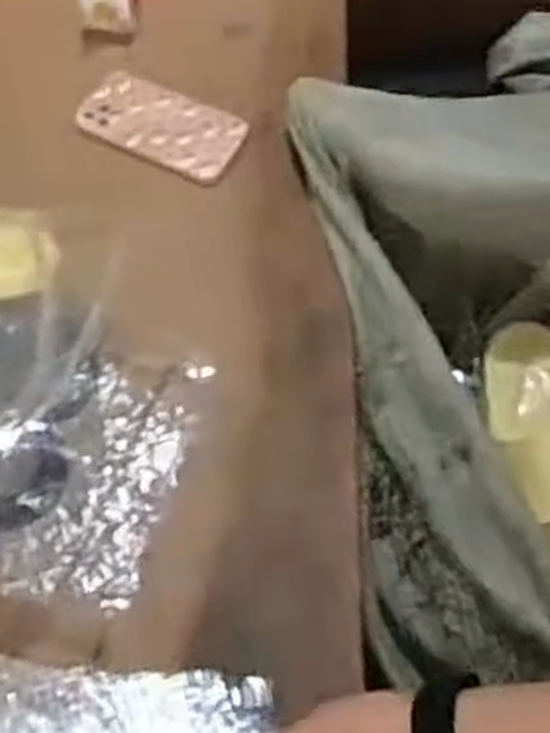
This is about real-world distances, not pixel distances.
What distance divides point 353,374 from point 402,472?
0.092 m

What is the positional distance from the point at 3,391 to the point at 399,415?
32.4 centimetres

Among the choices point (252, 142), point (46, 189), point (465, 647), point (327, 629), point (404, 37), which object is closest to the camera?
point (327, 629)

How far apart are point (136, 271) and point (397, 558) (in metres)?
0.337

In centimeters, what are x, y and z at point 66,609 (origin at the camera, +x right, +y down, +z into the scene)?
(-15.0, 17.3, 79.3)

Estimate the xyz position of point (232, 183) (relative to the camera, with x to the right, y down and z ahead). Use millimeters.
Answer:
(-39, -166, 943)

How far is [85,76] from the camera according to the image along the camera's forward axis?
108.2 cm

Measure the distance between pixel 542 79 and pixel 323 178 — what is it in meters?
0.258

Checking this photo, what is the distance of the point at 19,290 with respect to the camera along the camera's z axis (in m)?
0.816

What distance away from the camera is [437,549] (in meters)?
0.897

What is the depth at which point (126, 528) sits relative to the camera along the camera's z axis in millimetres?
825

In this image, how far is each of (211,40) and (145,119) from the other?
0.149 meters

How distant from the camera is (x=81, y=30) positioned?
3.461 feet

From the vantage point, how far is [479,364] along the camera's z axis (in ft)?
3.299

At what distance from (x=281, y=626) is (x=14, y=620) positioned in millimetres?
192

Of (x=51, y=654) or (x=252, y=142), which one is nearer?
(x=51, y=654)

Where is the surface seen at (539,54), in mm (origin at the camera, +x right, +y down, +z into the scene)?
(255, -299, 976)

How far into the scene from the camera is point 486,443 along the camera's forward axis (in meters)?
0.913

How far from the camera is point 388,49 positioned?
1391 mm

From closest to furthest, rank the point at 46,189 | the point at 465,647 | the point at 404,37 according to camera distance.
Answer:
1. the point at 465,647
2. the point at 46,189
3. the point at 404,37

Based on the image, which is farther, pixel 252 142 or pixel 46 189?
pixel 46 189

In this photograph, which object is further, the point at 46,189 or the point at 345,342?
the point at 46,189

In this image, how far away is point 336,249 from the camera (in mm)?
915
